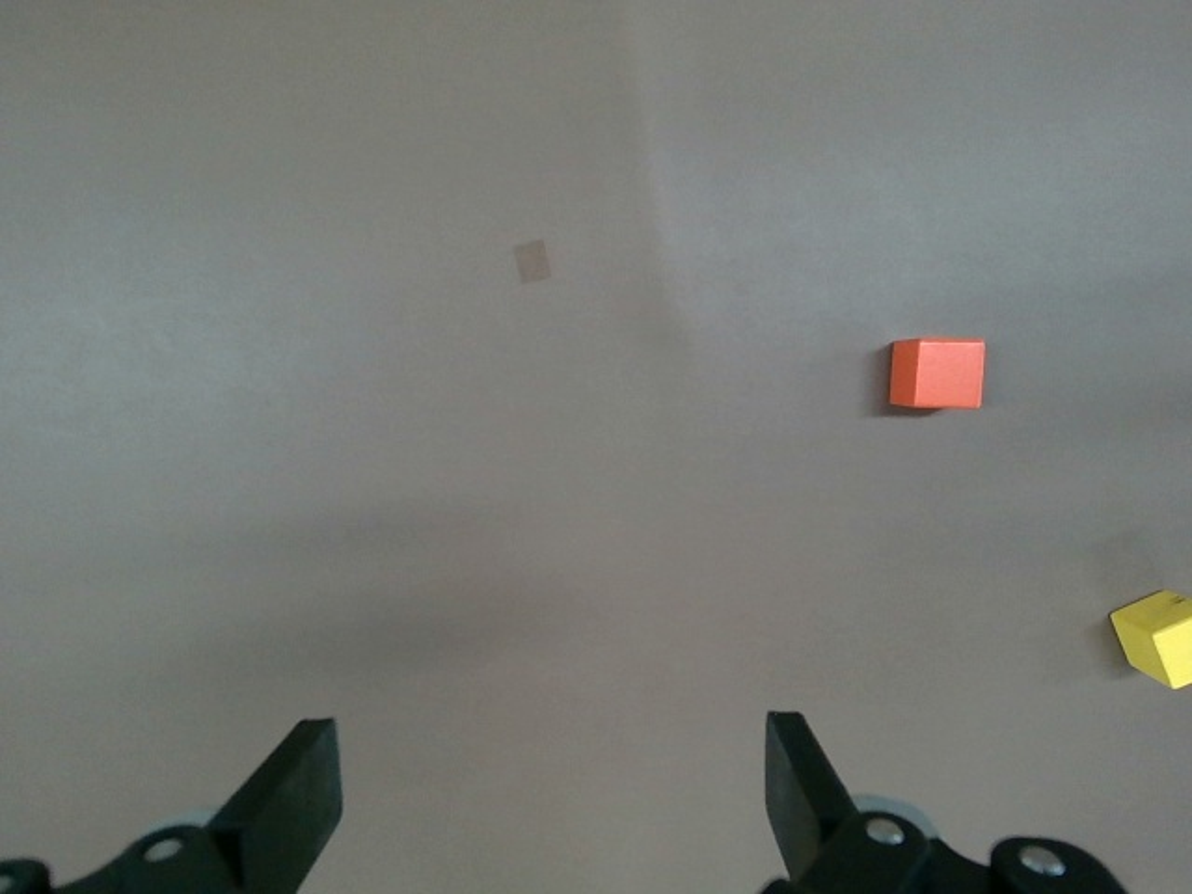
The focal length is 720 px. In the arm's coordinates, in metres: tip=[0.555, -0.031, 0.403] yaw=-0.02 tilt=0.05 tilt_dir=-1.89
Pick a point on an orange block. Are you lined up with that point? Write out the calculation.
Orange block: pixel (937, 373)
Where the gripper would land: (596, 466)
Error right in the image ≈ 0.247 m
Error up in the image ≈ 0.069 m
Image right, in the arm's axes = (cos(yaw), sin(yaw)) = (cos(-0.02), sin(-0.02)) = (1.000, -0.020)
Image up, in the arm's axes = (-sin(yaw), cos(yaw)) = (0.020, 1.000)
Move = error right × image right + error up × image up = 0.247 × (1.000, -0.020) + 0.069 × (0.020, 1.000) = (0.248, 0.064) m
Goal = tip + move = (0.555, -0.031) + (0.248, 0.064) = (0.803, 0.033) m
Length of the move = √(0.248² + 0.064²) = 0.256 m
Lined up (within 0.02 m)? 0.256 ≥ 0.02, so no
